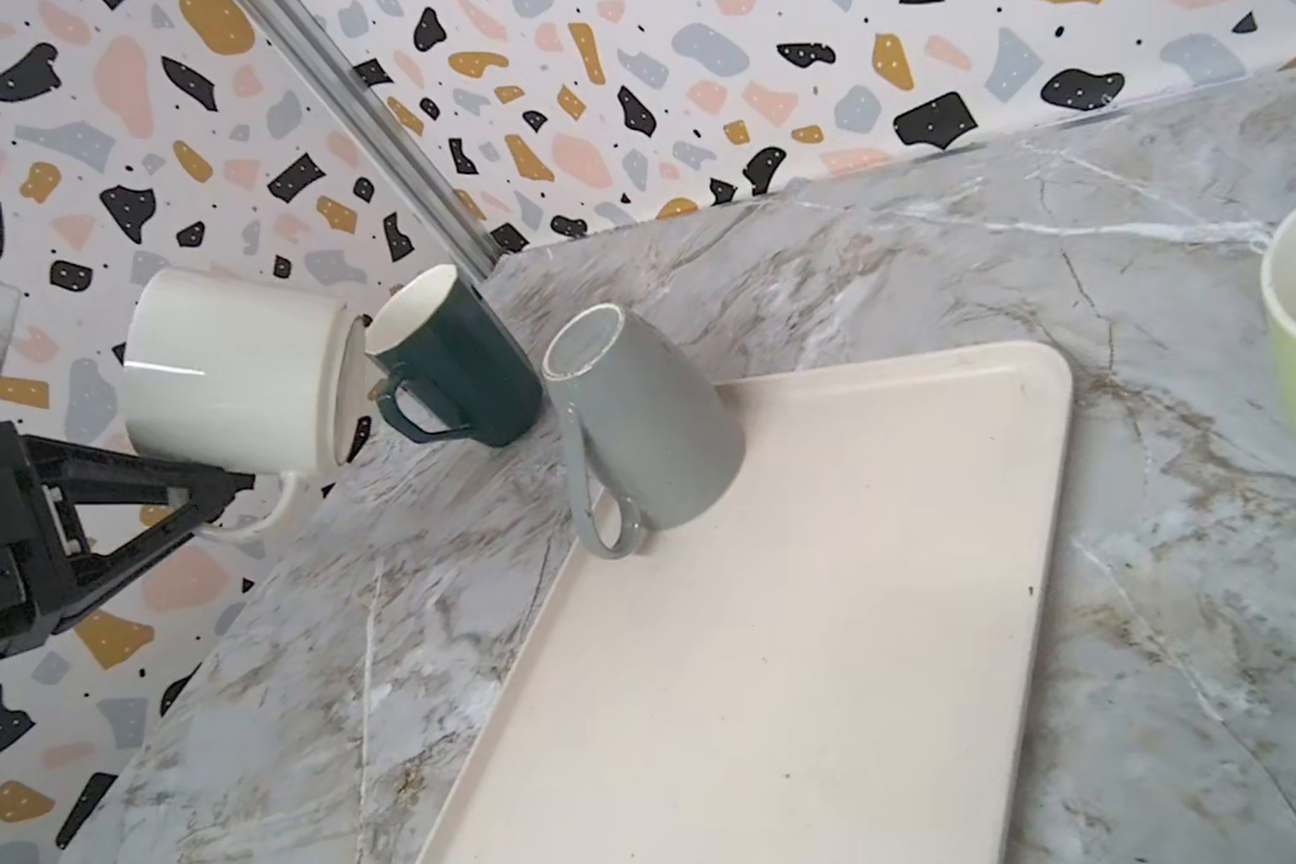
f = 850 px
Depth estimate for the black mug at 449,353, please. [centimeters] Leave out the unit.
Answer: 57.0
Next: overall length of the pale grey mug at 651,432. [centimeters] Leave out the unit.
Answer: 11.8
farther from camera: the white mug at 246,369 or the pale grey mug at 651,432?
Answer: pale grey mug
